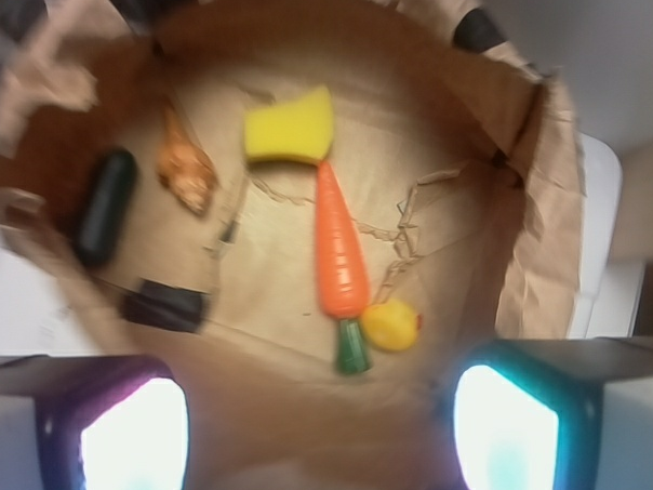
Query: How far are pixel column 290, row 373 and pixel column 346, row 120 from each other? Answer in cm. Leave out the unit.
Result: 16.5
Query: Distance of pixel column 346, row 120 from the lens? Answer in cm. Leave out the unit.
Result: 23.5
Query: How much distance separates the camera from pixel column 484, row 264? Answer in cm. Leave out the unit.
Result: 22.7
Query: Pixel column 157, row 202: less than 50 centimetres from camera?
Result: Yes
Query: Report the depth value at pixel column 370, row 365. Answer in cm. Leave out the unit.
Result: 20.9
